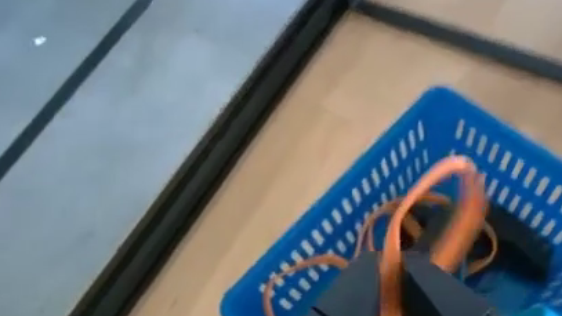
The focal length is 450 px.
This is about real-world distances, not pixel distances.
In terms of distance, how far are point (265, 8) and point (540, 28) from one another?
137.8 cm

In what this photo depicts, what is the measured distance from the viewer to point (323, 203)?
0.681ft

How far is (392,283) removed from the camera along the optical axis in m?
0.094

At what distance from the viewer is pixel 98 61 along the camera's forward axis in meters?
1.674

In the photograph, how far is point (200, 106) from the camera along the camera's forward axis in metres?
1.447

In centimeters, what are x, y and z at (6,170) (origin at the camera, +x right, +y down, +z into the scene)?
(-86.4, 4.5, 155.0)

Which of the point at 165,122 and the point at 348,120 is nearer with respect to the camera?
the point at 348,120

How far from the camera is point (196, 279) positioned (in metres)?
0.269

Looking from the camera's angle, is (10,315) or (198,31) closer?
(10,315)

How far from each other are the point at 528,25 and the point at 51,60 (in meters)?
1.772

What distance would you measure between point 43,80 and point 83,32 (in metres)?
0.228

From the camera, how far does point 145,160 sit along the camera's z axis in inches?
55.44

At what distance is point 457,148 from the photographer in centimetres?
22.9

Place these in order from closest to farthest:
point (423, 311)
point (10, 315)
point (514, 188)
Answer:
point (423, 311) < point (514, 188) < point (10, 315)

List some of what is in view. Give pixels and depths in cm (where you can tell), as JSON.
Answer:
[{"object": "orange band", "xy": [463, 228]}, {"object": "blue tray", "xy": [548, 204], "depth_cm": 19.9}]

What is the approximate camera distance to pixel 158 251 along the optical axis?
0.273 m

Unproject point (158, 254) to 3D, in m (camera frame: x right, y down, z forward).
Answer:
(-0.072, 0.058, 0.274)

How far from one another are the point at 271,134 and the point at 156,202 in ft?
0.273
